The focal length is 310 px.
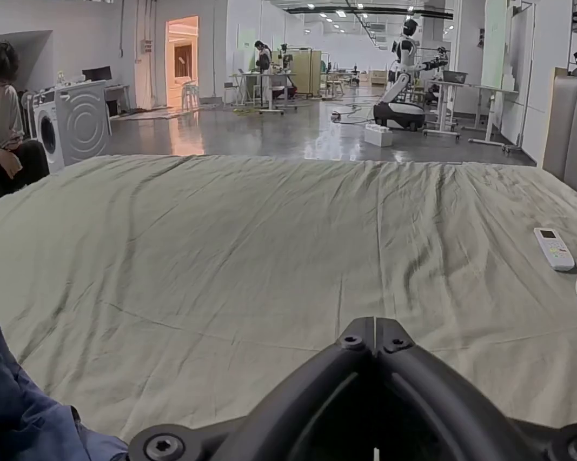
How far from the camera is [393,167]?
898 millimetres

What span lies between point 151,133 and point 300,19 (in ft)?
14.324

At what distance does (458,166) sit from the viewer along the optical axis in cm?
87.6

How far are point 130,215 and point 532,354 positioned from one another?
81.0 centimetres

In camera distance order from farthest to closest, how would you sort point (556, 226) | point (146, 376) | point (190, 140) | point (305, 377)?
point (190, 140)
point (556, 226)
point (146, 376)
point (305, 377)

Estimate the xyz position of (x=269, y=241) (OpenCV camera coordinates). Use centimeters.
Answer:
(-3.6, 2.1, 56.8)

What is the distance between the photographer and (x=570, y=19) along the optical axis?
4.060ft

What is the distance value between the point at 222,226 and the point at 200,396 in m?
0.377

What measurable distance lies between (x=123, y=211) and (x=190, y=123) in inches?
190.57

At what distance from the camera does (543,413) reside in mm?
204

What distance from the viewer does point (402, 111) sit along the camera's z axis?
11.815ft

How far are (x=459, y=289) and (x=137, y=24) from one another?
27.213 ft

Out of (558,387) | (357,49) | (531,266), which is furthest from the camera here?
(357,49)

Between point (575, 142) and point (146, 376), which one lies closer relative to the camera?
point (146, 376)

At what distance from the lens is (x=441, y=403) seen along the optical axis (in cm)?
6.0

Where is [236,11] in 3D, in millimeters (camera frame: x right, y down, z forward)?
(-1548, -4945, 5972)

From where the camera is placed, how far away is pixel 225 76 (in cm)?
636.3

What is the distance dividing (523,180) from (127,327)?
3.394 ft

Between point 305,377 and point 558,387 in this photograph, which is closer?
point 305,377

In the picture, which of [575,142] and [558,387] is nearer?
[558,387]

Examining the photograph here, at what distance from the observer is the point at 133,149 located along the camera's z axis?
149.06 inches

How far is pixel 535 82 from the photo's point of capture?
2125 millimetres

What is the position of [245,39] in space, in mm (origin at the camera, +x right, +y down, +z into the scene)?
(-1279, -4440, 6435)
